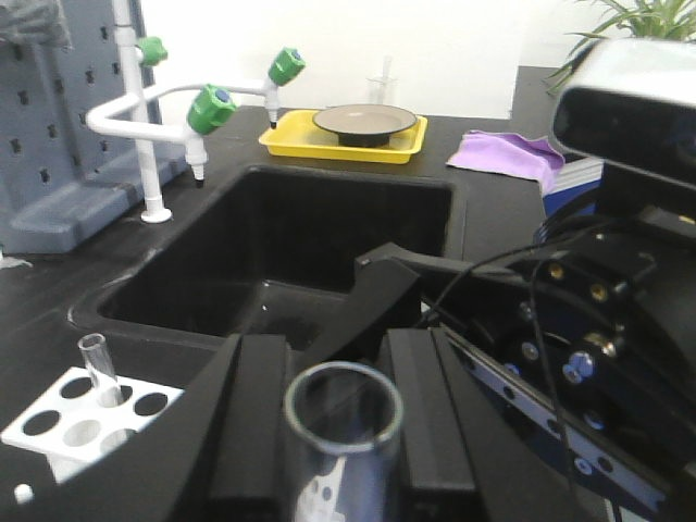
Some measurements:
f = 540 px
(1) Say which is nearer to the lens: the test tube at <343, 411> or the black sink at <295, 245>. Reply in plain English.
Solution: The test tube is closest.
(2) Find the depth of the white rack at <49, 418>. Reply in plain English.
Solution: I'd say 36.6 cm.
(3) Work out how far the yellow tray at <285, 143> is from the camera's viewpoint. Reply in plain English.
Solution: 108.3 cm from the camera.
